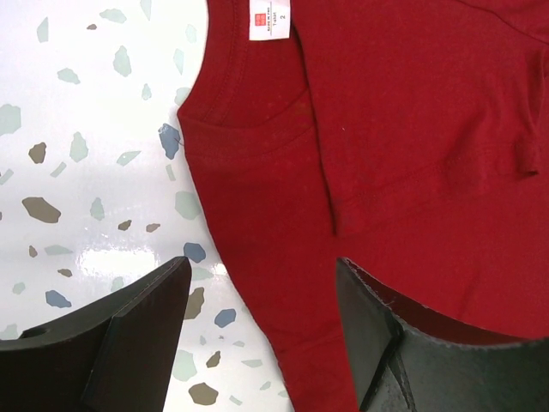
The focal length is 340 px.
Follow the gripper's pointing line: does it get within 2 inches of the red cloth seen at (393, 156)? (Y/N)
Answer: N
Estimate how far the white label seen at (269, 16) sits to the left or right of the gripper tips. Tell me briefly.
Answer: 0.1 inches right or so.
